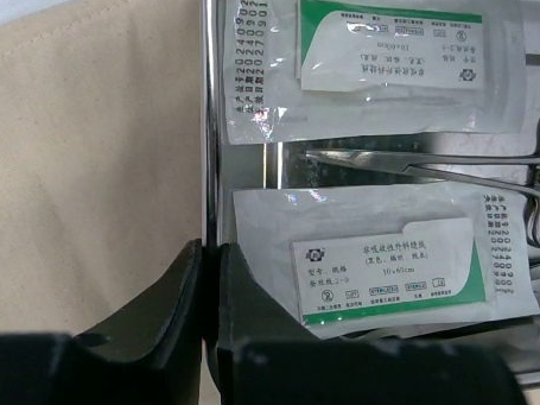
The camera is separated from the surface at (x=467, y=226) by 205 mm.
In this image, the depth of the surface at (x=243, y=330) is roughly 79 mm.
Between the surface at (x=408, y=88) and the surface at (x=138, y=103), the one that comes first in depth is the surface at (x=138, y=103).
